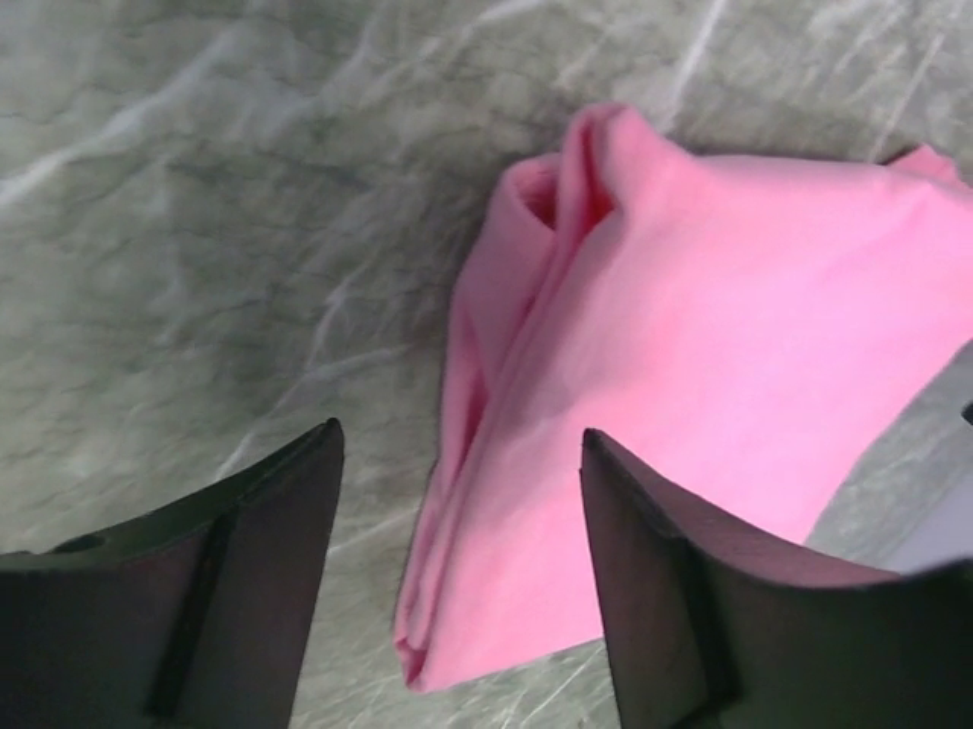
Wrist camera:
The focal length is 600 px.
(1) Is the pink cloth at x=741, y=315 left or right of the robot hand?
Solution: Right
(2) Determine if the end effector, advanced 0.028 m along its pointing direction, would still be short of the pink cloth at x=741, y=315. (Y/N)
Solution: Y
